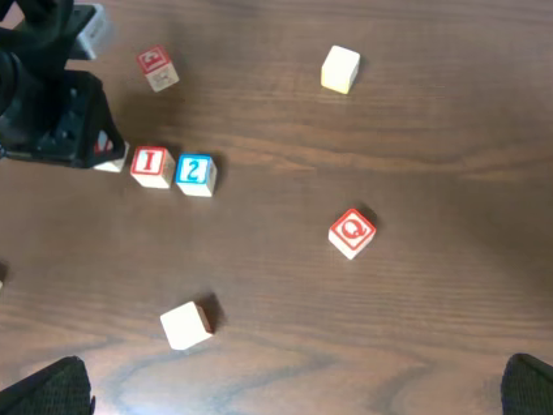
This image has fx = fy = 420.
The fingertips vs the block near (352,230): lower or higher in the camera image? Lower.
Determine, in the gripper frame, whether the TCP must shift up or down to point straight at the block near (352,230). Down.
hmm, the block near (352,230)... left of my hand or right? Right.
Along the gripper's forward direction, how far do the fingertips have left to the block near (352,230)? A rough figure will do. About 11 in.
